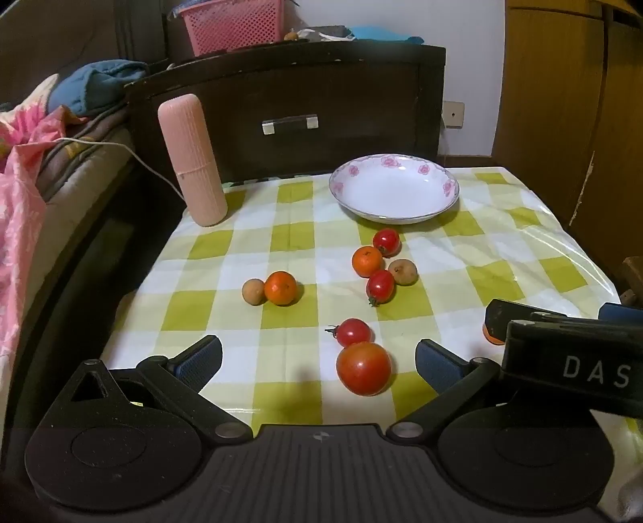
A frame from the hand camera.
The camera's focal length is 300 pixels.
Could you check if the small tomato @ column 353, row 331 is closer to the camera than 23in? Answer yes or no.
Yes

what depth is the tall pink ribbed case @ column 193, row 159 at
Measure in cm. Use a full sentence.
In camera coordinates, the tall pink ribbed case @ column 193, row 159 has a depth of 34.8cm.

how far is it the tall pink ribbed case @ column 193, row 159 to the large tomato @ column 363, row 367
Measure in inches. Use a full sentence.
The distance from the tall pink ribbed case @ column 193, row 159 to the large tomato @ column 363, row 367 is 12.7in.

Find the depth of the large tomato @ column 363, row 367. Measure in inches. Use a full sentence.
The depth of the large tomato @ column 363, row 367 is 8.2in.

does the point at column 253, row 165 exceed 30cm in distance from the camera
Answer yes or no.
Yes

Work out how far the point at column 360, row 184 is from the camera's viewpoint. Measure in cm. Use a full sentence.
From the lens, the point at column 360, row 184 is about 45.0cm away.

